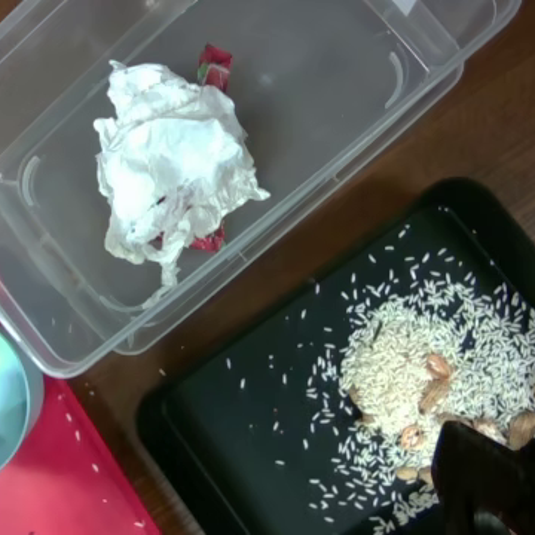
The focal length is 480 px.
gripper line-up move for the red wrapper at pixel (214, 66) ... 6 millimetres right / 59 millimetres up
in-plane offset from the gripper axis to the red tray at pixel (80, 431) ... 93 millimetres left / 194 millimetres down
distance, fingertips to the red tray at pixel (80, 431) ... 298 millimetres
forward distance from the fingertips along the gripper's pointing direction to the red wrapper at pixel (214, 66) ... 274 millimetres
